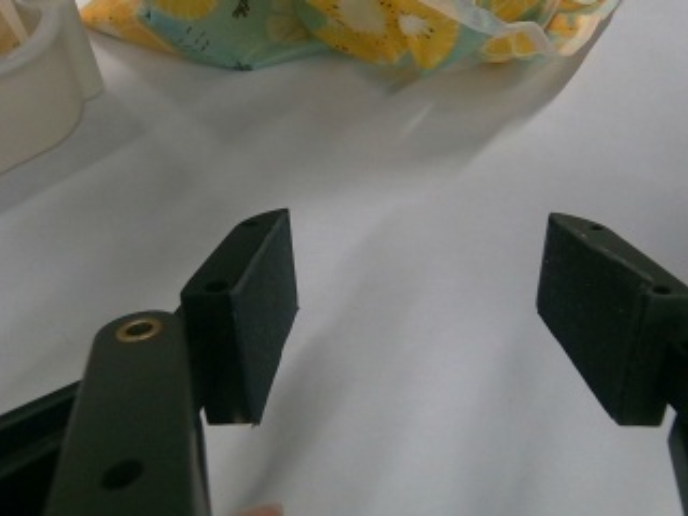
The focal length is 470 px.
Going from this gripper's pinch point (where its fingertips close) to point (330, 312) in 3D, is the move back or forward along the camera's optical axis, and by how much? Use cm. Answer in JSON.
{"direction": "forward", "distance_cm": 4.6}

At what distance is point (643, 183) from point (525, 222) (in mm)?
74

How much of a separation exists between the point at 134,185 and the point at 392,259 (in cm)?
9.3

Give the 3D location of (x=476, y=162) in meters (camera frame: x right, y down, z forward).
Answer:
(0.058, -0.041, 0.198)

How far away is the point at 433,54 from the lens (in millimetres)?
183

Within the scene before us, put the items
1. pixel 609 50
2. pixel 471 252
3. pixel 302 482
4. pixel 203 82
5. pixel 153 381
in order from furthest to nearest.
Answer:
pixel 609 50 → pixel 203 82 → pixel 471 252 → pixel 302 482 → pixel 153 381

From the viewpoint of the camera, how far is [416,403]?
141 millimetres

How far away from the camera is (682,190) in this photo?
0.21m

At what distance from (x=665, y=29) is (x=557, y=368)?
264 millimetres

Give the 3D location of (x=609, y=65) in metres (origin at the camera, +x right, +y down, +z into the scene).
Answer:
(0.152, -0.110, 0.253)

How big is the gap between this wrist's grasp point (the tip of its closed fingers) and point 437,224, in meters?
0.07

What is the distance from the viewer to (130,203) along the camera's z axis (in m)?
0.16

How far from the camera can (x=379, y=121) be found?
20.1 cm

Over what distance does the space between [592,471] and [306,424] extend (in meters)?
0.09

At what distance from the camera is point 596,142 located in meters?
0.22

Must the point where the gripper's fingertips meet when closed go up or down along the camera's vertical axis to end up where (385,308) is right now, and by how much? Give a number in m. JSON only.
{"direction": "down", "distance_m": 0.022}

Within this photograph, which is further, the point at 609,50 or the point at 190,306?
the point at 609,50

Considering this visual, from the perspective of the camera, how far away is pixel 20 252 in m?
0.15

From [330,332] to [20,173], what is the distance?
0.12 metres

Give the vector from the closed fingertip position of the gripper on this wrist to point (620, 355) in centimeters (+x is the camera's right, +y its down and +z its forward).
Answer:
(3.4, 2.2, -2.9)

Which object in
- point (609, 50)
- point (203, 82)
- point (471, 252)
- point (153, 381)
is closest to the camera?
point (153, 381)

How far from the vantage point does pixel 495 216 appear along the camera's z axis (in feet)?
0.60

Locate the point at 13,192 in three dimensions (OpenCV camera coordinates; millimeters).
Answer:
(-105, -21, 159)

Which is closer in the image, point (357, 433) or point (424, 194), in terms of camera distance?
point (357, 433)

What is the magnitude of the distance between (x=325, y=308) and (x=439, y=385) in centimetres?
4.4

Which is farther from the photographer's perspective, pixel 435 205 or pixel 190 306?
pixel 435 205

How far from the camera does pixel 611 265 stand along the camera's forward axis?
0.08 meters
